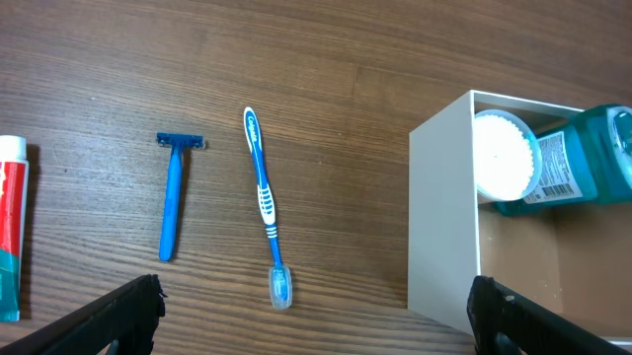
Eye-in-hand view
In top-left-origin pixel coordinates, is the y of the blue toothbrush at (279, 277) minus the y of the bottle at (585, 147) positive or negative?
Positive
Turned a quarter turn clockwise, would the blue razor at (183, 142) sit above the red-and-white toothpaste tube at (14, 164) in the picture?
No
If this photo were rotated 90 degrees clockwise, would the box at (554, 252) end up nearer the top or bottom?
Bottom
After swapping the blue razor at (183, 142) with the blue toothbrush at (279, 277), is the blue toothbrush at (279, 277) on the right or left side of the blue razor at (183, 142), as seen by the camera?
Left
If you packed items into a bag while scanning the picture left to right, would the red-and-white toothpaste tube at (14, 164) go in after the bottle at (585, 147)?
No
